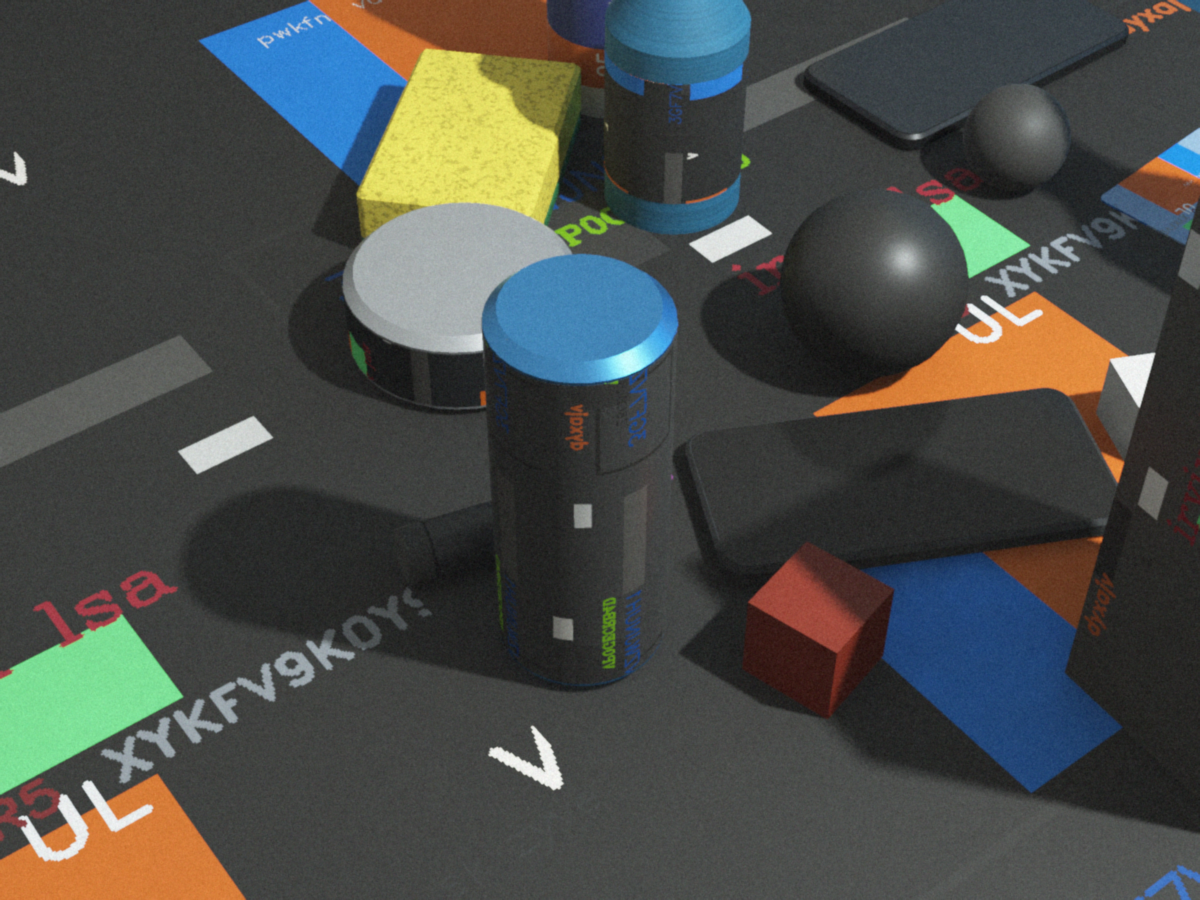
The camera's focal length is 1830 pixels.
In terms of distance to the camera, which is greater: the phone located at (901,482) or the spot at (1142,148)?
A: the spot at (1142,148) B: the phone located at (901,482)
A: the spot at (1142,148)
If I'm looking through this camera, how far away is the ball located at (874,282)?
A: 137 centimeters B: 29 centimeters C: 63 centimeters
C: 63 centimeters
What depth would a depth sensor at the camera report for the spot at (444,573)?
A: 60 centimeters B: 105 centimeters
A: 60 centimeters
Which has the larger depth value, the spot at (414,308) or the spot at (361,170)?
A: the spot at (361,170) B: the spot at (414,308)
A: the spot at (361,170)
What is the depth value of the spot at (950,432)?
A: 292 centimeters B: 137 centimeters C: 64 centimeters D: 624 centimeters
C: 64 centimeters
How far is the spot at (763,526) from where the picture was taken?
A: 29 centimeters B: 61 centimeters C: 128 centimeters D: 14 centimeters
B: 61 centimeters
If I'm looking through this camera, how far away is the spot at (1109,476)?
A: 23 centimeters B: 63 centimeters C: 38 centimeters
B: 63 centimeters
